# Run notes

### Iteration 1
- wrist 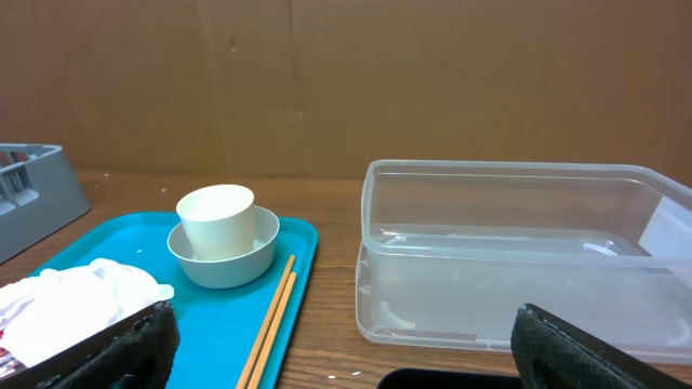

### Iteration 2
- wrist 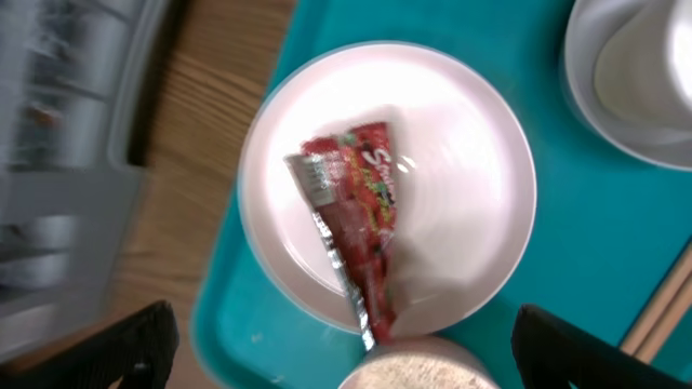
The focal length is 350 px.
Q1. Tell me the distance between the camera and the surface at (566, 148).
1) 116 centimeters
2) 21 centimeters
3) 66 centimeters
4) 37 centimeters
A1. 2)

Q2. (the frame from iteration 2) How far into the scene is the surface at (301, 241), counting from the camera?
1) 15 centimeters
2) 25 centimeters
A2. 2)

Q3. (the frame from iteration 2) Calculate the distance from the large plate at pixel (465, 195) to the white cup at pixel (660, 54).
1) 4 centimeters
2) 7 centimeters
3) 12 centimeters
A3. 3)

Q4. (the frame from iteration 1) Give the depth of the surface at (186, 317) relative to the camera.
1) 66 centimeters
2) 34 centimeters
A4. 2)

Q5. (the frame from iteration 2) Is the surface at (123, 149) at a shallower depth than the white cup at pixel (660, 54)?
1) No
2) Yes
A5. 1)

